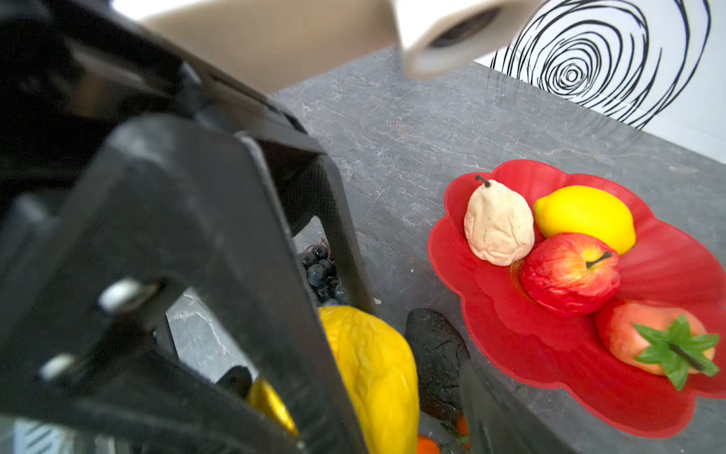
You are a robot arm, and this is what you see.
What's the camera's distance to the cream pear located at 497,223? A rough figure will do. 26 cm.
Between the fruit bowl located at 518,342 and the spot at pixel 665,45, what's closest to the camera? The fruit bowl located at 518,342.
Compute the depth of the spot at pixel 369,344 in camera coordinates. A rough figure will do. 8 cm.
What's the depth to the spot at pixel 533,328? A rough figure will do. 27 cm.
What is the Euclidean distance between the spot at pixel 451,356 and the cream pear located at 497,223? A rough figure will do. 13 cm.
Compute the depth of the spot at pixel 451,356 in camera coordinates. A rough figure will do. 20 cm.
